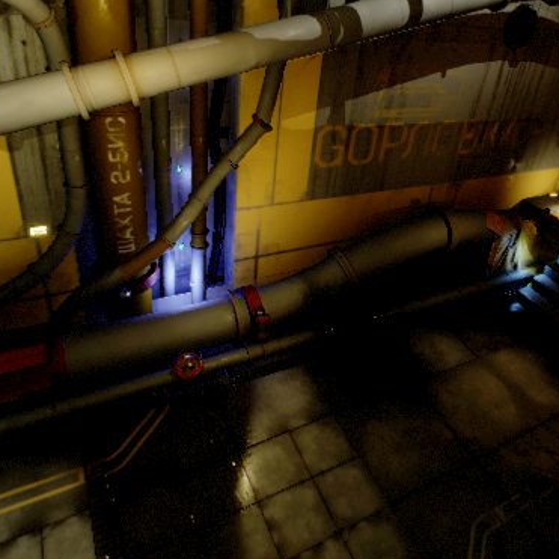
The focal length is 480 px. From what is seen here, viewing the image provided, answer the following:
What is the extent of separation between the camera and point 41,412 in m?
7.06

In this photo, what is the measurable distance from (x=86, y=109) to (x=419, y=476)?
620cm

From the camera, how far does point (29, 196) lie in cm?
691

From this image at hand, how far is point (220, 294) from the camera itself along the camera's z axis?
9.21 m

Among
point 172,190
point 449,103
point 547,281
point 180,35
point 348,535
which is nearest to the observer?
point 348,535

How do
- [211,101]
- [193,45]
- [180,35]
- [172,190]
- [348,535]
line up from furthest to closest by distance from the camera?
[172,190] → [211,101] → [180,35] → [348,535] → [193,45]

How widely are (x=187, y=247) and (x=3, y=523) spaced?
442 cm

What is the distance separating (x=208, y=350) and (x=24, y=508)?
3039 millimetres

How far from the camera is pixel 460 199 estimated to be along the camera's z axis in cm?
1044

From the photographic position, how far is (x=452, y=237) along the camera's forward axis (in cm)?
896

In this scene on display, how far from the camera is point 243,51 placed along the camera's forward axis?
551 cm

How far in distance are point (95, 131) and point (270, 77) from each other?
2436mm

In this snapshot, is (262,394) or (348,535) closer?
(348,535)

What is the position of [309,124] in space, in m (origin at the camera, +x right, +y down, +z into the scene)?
(0.53, -2.62, 7.81)

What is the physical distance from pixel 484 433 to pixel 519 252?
4.79 metres

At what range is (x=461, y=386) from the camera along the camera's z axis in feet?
26.4

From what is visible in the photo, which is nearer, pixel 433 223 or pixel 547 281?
pixel 433 223

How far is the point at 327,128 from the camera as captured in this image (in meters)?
7.99

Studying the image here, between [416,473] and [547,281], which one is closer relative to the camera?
[416,473]

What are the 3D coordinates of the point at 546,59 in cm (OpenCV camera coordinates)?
(563, -464, 897)

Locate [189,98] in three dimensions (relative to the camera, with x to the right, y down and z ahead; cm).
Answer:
(-134, -278, 729)

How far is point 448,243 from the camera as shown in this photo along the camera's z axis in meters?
9.10

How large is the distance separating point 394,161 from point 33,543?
7606 millimetres
